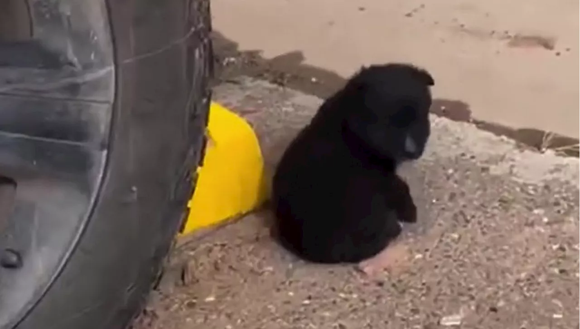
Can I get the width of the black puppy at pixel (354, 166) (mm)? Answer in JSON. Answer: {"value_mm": 174}
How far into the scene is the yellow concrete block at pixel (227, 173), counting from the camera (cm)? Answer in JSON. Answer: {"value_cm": 200.9}
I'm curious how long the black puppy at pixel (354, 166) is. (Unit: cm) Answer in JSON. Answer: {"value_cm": 27.7}
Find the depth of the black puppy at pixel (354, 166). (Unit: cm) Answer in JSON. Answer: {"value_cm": 192.7}
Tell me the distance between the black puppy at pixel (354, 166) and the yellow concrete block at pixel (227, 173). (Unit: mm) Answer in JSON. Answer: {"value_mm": 183}
